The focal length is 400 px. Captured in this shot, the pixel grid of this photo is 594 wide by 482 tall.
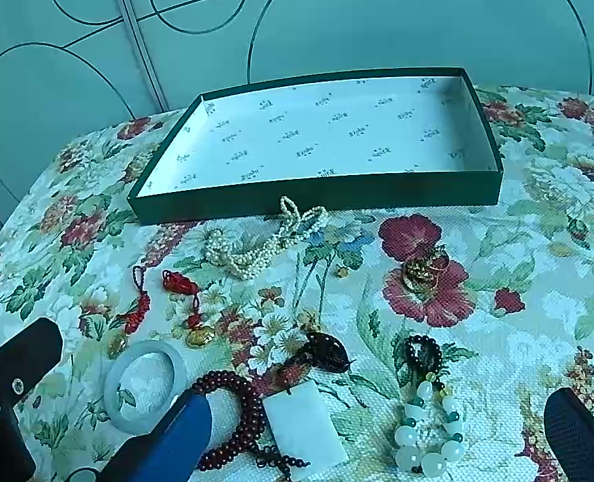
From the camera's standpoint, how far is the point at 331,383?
229 millimetres

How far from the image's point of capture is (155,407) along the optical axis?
0.24 meters

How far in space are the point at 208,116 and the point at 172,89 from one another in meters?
0.14

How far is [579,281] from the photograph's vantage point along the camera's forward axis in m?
0.23

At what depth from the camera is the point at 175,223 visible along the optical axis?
1.223 feet

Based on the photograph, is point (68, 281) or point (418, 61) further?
point (418, 61)

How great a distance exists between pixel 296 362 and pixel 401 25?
43.5cm

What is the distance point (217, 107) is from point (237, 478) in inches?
17.23

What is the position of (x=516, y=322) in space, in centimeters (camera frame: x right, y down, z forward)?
(13.8, 5.1, 22.5)

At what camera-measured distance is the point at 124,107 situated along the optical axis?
62.8cm

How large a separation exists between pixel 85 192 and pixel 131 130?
0.461ft

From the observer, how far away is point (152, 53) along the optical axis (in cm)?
54.8

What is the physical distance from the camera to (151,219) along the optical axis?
37.2cm

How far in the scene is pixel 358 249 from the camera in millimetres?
298

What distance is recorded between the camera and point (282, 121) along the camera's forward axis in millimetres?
458

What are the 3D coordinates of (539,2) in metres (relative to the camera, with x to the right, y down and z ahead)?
(0.285, -0.319, 0.379)

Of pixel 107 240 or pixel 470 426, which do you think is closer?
pixel 470 426

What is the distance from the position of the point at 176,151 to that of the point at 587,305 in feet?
1.41

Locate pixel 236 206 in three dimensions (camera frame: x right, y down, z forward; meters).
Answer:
(-0.052, -0.030, 0.344)

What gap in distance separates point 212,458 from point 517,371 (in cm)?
18.7

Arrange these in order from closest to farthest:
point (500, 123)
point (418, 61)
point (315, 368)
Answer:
point (315, 368), point (500, 123), point (418, 61)

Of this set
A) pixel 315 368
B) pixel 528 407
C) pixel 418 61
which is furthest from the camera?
pixel 418 61

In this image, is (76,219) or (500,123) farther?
(76,219)
